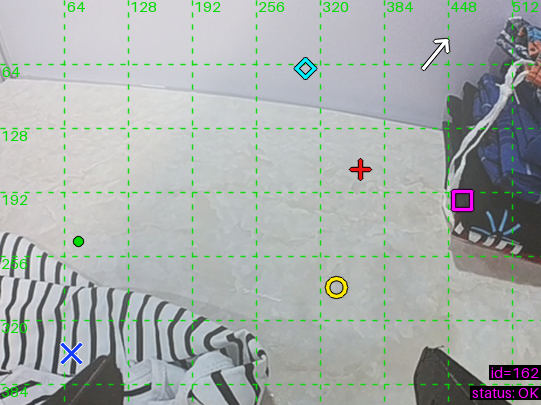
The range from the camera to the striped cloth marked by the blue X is 286 mm.
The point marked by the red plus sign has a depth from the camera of 450 mm.
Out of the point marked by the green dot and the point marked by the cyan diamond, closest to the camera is the point marked by the green dot.
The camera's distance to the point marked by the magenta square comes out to 342 mm.
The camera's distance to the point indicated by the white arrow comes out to 427 mm.
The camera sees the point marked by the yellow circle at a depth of 345 mm.
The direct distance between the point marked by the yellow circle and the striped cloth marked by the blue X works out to 244 mm.
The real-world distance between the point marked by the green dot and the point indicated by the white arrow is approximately 497 mm.
